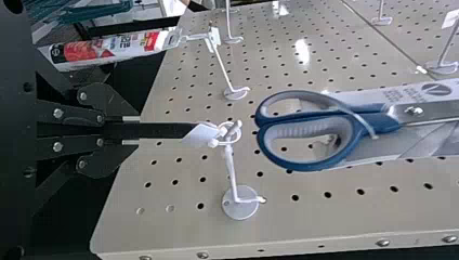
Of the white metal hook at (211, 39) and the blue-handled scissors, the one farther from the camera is the white metal hook.
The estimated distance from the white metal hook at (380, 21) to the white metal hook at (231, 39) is 28 centimeters.
